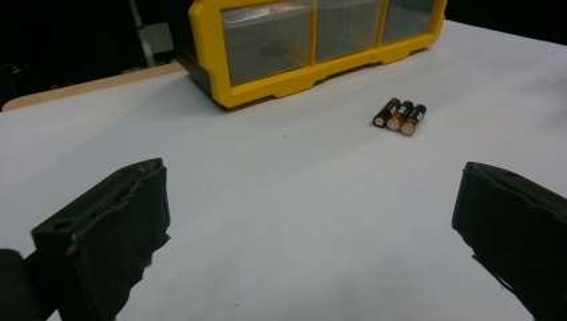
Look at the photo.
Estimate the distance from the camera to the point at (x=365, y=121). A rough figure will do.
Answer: 314 mm
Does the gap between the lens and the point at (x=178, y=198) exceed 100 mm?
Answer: yes
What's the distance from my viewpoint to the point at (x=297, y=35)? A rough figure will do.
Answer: 337 mm
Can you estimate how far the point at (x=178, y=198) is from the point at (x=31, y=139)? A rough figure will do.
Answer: 192 mm
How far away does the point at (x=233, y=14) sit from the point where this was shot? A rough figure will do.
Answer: 279 mm
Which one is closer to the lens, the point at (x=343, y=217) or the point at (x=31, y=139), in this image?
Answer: the point at (x=343, y=217)
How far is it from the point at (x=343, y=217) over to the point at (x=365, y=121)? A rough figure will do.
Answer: 140 mm
